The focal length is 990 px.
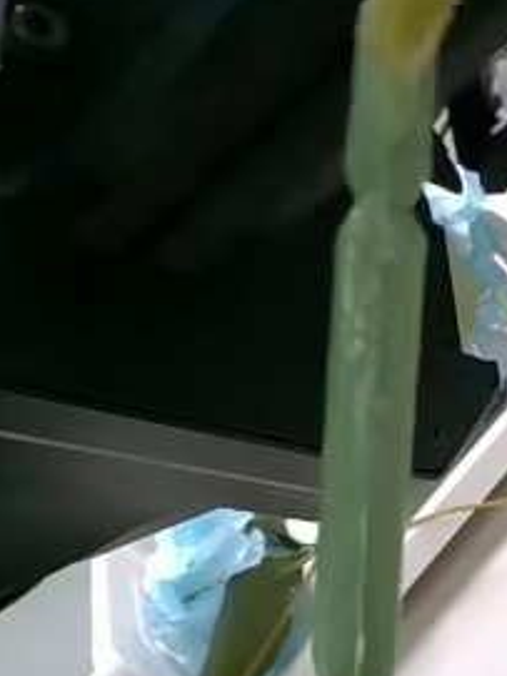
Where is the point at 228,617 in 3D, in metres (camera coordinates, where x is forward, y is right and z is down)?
(0.574, -0.014, 0.159)

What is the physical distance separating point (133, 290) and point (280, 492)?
0.035 metres

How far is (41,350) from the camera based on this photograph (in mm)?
91

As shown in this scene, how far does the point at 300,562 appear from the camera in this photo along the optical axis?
1.993ft

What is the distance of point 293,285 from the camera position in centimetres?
11.0

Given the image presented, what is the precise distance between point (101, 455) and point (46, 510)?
17 millimetres

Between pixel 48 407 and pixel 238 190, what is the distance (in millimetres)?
27

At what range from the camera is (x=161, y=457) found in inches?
4.16

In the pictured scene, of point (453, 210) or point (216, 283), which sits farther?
point (453, 210)

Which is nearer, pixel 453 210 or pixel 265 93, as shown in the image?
pixel 265 93

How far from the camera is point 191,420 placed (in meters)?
0.099

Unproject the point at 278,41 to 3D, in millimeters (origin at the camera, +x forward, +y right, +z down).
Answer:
(81, 2, -25)

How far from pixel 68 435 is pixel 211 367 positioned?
1.6 centimetres

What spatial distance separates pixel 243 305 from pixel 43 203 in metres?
0.024

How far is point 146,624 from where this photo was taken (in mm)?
644

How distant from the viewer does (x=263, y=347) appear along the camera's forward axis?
0.106 meters

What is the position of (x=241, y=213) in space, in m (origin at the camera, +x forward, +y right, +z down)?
(0.095, -0.001, -0.012)

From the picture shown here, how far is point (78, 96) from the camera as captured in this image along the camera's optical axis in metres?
0.092

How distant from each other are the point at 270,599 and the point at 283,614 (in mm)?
17

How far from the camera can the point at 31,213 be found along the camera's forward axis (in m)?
0.093
